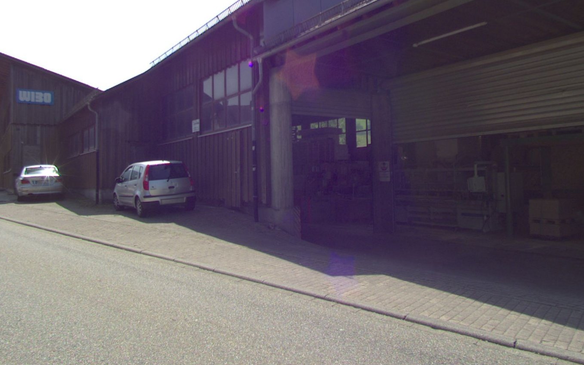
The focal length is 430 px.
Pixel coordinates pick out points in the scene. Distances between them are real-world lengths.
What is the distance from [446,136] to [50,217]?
11858 mm

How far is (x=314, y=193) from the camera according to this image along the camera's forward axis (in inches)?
696

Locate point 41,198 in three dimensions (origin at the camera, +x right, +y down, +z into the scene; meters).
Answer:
(-11.24, 0.69, 18.84)

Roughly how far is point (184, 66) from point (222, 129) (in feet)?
11.8

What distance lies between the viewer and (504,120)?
10851 millimetres

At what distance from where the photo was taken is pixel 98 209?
15.2 m

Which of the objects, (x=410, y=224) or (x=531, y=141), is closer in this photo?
(x=531, y=141)

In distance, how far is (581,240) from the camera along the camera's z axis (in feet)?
40.7

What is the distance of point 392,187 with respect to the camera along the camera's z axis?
1377 centimetres

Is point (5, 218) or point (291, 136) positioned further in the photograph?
point (5, 218)

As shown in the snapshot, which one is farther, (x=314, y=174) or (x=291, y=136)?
(x=314, y=174)

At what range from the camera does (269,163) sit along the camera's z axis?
10961mm

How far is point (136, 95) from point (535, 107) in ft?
45.0

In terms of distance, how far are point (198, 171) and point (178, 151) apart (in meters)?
1.77

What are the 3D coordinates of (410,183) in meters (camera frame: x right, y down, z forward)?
(4.30, 0.01, 15.98)

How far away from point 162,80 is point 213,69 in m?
4.45

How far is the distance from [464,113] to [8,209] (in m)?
15.6

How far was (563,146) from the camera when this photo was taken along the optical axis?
547 inches

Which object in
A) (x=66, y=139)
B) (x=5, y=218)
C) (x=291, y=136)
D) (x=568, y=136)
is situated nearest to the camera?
(x=291, y=136)

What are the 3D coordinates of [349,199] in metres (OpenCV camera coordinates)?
(2.29, 0.67, 17.60)

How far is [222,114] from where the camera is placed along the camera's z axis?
1290 centimetres

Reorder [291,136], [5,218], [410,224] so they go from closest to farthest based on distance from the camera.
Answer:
[291,136], [5,218], [410,224]

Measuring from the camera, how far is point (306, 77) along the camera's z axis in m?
11.8
